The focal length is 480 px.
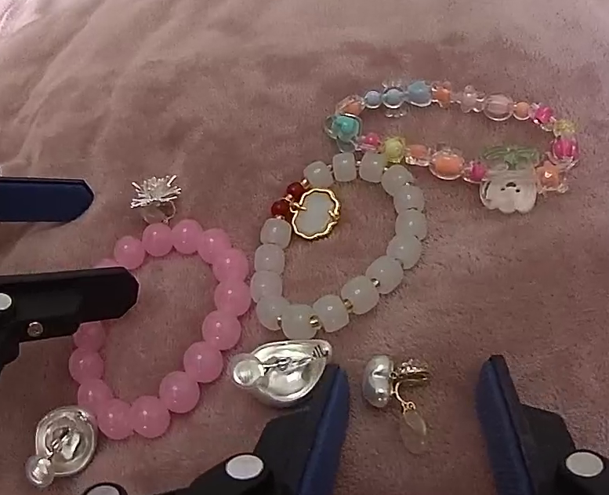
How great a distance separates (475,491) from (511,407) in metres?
0.027

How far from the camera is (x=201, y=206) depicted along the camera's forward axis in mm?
173

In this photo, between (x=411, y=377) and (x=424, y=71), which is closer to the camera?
(x=411, y=377)

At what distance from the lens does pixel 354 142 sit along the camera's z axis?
0.173m

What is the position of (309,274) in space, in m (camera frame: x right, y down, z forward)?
(0.002, 0.008, 0.147)

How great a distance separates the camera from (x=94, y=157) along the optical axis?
0.200 m

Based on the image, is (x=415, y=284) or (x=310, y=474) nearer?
(x=310, y=474)

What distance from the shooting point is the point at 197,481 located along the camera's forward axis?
74 millimetres

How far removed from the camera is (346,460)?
0.109 metres

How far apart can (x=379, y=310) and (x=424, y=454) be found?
4.3 cm

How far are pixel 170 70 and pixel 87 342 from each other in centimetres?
13.9

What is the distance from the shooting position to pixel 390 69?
192 millimetres

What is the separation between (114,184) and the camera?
0.616 ft

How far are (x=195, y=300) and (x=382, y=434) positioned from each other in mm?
73

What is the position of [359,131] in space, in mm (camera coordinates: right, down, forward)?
(20, -43, 175)

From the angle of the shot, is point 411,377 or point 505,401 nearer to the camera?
point 505,401

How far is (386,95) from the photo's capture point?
0.180 metres

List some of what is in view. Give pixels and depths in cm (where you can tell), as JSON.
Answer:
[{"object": "silver spiky ring", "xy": [156, 194]}, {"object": "pearl drop earring", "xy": [397, 393], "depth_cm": 11.7}, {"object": "pale jade bracelet", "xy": [409, 232]}, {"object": "multicolour charm bracelet", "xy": [456, 146]}, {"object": "pink bead bracelet", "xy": [229, 311]}]
